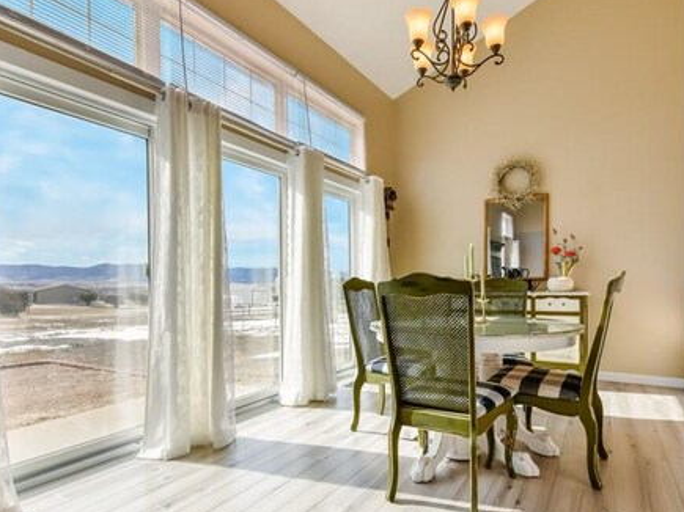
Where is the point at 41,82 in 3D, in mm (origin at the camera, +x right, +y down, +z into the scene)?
(-1410, -815, 2317)

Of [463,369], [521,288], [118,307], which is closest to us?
[463,369]

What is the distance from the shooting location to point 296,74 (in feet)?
12.9

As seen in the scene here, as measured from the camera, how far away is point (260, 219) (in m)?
3.77

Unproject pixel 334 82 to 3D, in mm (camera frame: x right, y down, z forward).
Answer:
(-63, -1625, 4489)

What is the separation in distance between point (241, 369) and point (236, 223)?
3.60 feet

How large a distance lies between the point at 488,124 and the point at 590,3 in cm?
143

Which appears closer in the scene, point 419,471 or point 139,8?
point 419,471

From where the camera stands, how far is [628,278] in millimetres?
4336

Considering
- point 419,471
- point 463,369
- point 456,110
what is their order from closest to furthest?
point 463,369 → point 419,471 → point 456,110

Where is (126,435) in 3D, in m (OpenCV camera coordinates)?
(-1.24, 1.04, 2.72)

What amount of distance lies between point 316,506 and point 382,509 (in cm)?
29

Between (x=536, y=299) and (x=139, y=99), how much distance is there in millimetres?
3651

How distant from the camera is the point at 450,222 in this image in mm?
5185

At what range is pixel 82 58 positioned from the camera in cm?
240

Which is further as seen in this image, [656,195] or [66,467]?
[656,195]

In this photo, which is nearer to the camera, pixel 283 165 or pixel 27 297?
pixel 27 297

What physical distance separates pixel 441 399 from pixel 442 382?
0.28ft

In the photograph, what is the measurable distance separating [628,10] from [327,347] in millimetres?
4222

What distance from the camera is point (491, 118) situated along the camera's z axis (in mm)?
4992

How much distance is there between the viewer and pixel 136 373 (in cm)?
279

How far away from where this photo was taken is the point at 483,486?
2173 mm

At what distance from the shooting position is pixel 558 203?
463cm
